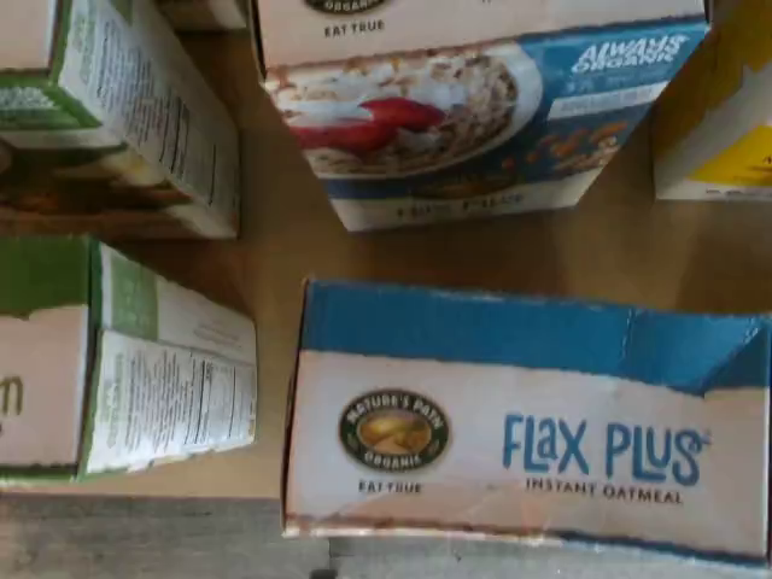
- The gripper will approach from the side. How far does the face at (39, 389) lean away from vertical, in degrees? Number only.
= 87
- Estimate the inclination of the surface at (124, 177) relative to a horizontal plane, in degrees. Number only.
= 89
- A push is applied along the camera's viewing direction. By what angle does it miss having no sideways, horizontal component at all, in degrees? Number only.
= 8
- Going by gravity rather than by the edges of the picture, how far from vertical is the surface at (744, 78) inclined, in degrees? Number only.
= 1
